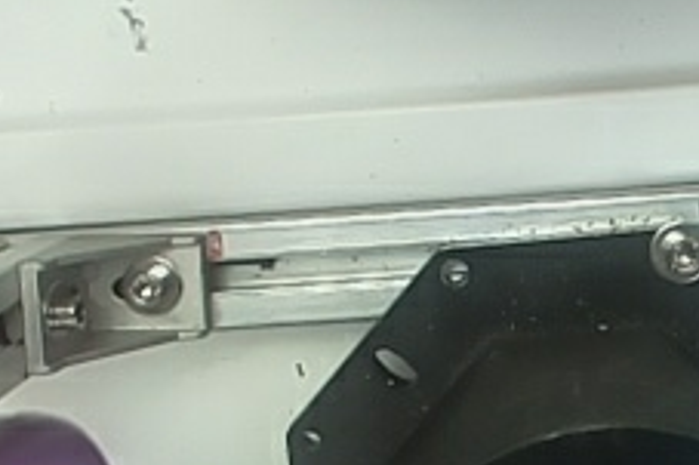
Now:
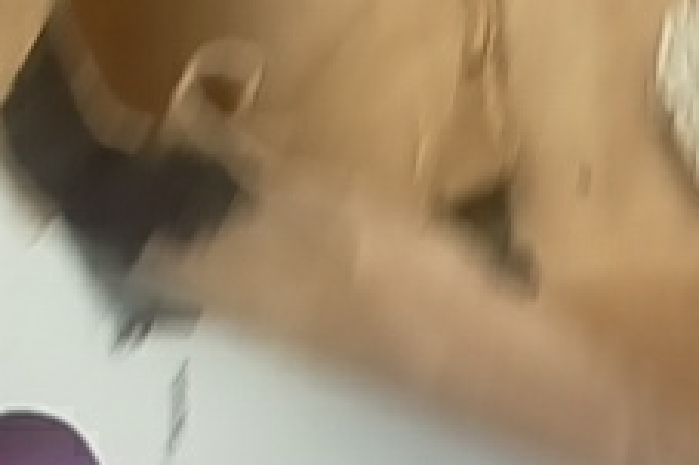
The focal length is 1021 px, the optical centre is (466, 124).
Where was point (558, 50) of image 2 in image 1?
out of view
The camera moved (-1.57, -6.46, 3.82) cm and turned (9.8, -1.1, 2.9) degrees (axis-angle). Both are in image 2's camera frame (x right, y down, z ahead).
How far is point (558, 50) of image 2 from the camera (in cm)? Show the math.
Same point in image 1: out of view, so can't triangulate
Depth by eye ≈ 26.8 cm
